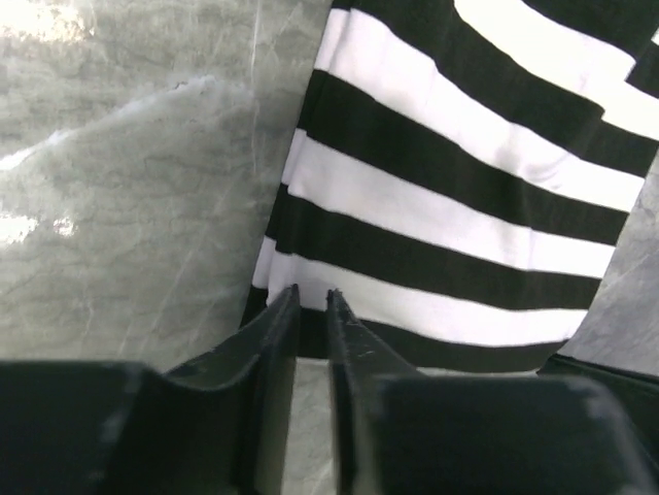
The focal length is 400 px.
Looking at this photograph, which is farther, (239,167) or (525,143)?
(525,143)

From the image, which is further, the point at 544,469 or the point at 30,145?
the point at 30,145

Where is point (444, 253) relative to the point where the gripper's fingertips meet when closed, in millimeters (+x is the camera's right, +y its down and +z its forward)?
(54, -16, 18)

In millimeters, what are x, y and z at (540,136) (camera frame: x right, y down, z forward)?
(91, -49, 172)

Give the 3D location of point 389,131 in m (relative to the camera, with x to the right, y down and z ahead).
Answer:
(0.022, -0.042, 0.141)

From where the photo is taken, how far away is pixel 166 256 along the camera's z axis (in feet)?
0.43

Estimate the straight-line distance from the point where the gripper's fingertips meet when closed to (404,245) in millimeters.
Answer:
42

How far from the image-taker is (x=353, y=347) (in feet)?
0.31

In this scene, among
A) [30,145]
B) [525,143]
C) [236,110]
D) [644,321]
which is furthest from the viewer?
[644,321]

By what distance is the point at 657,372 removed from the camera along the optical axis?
356 mm

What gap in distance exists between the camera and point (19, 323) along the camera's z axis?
0.12 metres

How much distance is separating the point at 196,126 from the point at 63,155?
0.04 metres

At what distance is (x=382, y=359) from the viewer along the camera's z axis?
0.283ft

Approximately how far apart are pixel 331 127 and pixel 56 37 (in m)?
0.08

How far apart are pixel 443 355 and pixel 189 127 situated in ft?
0.47

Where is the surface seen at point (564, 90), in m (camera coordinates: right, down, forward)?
(0.101, -0.068, 0.170)

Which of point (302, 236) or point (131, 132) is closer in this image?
point (131, 132)

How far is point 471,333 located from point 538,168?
8.0 centimetres

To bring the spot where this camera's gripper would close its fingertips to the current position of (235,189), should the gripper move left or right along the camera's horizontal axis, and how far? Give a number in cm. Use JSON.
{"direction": "left", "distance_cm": 2.5}

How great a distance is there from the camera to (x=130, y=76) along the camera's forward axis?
0.11 meters

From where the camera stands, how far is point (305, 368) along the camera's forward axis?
0.567 ft

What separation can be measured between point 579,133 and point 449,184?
73 millimetres

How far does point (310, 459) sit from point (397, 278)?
0.10 metres

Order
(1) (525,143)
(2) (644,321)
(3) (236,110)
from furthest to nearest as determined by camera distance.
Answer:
1. (2) (644,321)
2. (1) (525,143)
3. (3) (236,110)

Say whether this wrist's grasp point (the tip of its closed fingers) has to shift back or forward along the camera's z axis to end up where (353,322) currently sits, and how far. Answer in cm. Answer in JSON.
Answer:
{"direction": "back", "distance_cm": 2.9}

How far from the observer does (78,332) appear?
4.97 inches

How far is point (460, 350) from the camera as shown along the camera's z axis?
0.19 metres
